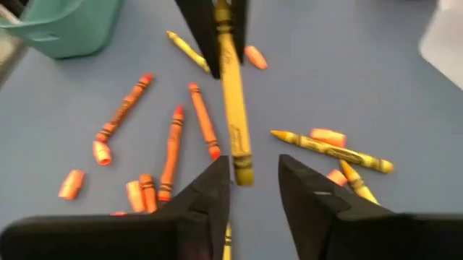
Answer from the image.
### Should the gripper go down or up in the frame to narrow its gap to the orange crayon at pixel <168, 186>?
down

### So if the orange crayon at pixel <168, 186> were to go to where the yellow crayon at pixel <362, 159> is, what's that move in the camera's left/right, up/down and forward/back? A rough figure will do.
right 15 cm, up 2 cm, back 2 cm

